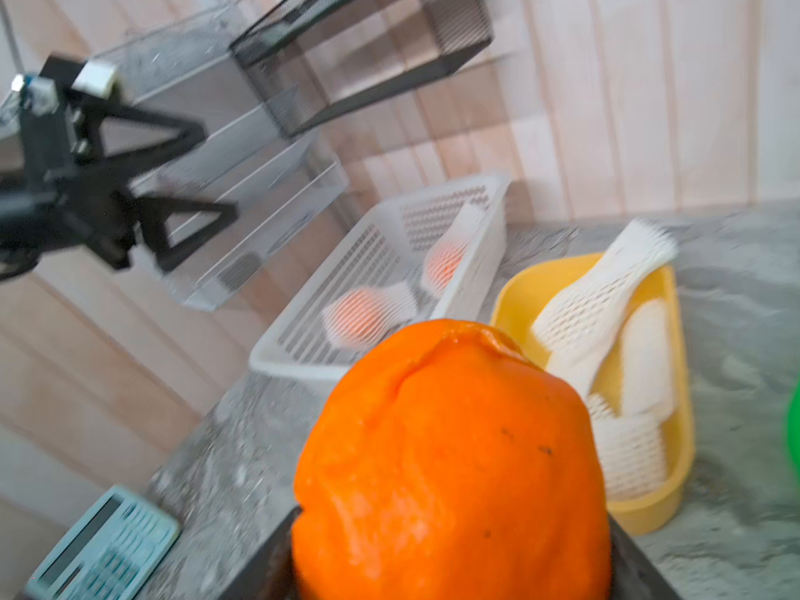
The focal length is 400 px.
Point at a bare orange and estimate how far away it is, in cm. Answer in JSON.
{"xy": [452, 473], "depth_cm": 6.8}
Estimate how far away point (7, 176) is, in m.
0.266
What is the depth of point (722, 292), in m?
0.396
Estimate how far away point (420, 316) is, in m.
0.584
